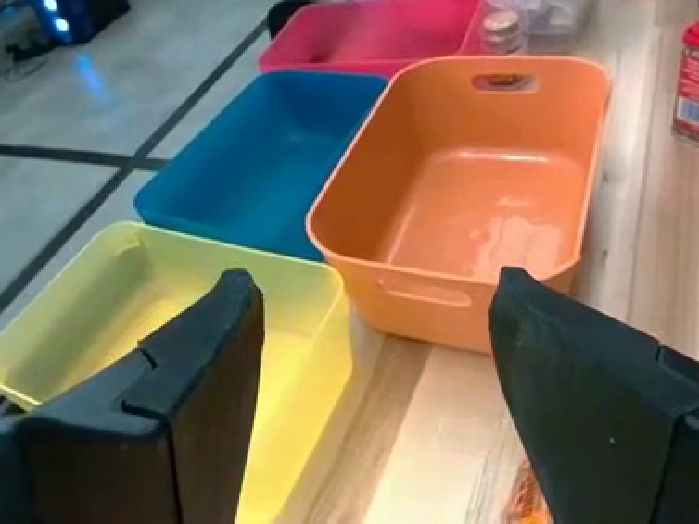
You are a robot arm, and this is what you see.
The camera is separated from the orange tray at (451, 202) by 17.3 inches.
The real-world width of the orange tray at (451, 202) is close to 6.7 inches.
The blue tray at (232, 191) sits 19.6 inches from the camera.
